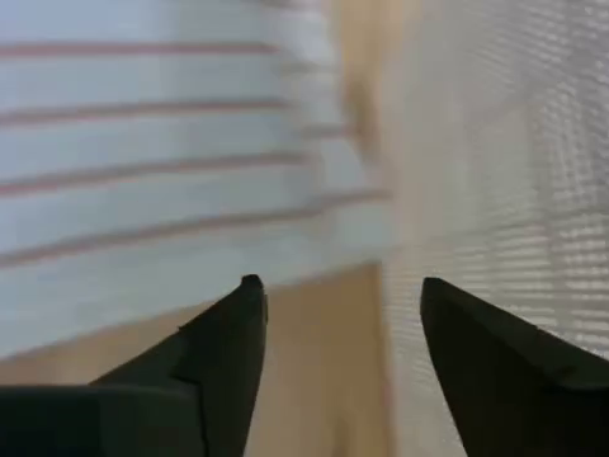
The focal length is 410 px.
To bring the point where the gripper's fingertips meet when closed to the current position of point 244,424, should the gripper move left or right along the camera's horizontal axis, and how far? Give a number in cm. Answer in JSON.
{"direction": "left", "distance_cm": 2.7}

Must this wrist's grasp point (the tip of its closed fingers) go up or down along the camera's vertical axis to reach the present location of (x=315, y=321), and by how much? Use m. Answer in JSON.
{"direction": "down", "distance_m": 0.033}

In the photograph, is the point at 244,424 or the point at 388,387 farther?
the point at 388,387

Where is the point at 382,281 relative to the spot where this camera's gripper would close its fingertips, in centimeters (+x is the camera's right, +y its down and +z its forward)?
(3.1, 1.1, 12.7)

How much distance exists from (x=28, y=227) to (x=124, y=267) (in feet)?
0.148

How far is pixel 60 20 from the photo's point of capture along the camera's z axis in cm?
20.6

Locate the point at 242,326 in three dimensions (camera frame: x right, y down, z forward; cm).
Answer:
(-1.2, 1.9, 8.0)

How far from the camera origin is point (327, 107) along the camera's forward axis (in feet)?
0.801

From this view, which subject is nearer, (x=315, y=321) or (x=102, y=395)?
(x=102, y=395)

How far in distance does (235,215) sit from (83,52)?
11.0cm

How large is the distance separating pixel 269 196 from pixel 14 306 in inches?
5.08

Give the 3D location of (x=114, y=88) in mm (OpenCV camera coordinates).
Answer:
(-95, -71, 210)

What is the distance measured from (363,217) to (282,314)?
0.238 ft

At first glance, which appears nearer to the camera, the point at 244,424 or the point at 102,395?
the point at 102,395

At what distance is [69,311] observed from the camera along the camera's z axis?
0.634ft

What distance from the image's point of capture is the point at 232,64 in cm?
23.0

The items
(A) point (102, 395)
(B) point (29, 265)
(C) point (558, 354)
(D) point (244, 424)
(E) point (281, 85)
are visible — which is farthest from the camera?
(E) point (281, 85)

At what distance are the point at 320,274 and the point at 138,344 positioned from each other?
0.098 meters

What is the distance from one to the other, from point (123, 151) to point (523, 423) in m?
0.203

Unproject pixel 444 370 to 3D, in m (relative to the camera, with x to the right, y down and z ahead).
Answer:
(0.032, 0.032, 0.092)

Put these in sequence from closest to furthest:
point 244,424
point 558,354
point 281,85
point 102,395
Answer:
point 102,395
point 558,354
point 244,424
point 281,85

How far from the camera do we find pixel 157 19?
221 mm

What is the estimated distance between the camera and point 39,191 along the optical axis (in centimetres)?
19.5

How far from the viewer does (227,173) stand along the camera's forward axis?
8.76 inches

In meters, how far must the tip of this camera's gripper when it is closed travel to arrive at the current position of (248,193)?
0.129

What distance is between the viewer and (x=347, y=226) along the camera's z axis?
0.239 meters

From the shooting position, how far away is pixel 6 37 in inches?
7.78
